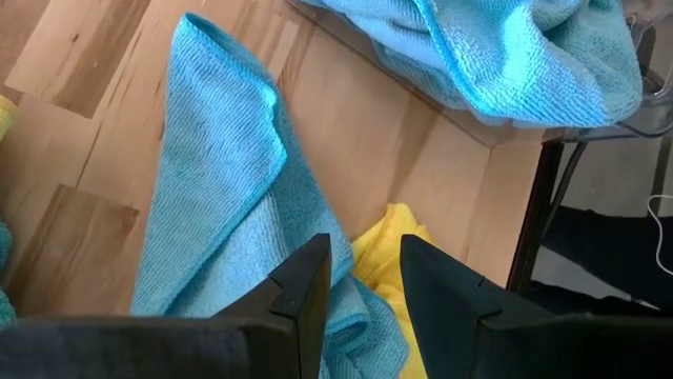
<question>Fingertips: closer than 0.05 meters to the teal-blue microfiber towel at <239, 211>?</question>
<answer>Nope</answer>
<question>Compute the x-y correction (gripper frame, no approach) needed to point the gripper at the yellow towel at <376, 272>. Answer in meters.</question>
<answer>Right: 0.015 meters / down: 0.073 meters</answer>
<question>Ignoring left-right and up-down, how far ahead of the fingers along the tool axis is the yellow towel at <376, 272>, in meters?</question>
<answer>Roughly 0.100 meters</answer>
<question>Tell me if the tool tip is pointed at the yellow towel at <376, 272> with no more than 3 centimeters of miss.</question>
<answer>Nope</answer>
